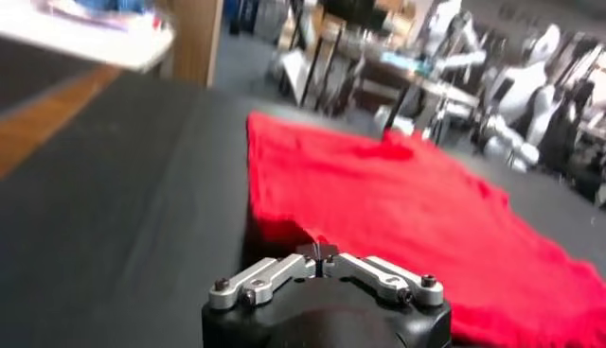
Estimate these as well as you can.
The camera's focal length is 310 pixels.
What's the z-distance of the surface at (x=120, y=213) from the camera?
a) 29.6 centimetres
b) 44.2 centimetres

a) 29.6 centimetres

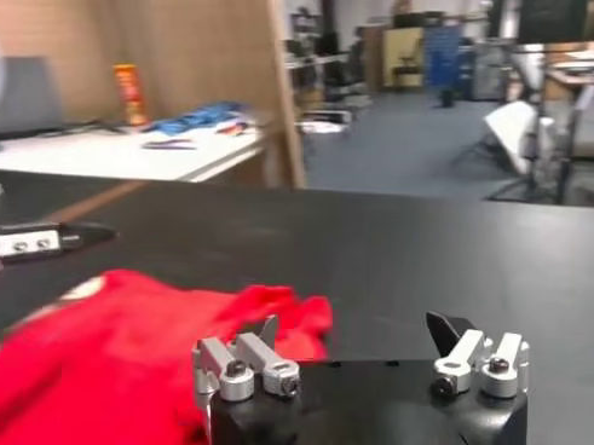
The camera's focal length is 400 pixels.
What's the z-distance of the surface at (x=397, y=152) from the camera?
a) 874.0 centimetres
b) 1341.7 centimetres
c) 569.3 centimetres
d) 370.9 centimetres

d) 370.9 centimetres

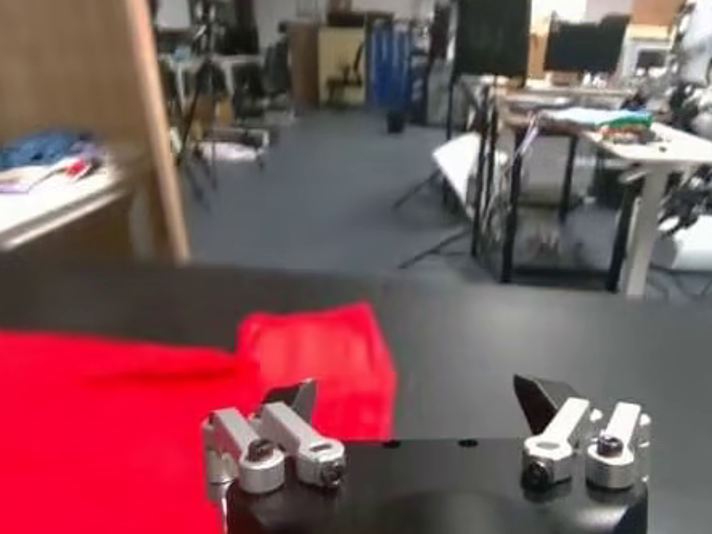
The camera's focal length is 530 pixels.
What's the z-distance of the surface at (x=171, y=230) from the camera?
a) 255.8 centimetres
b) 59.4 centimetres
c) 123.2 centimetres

c) 123.2 centimetres

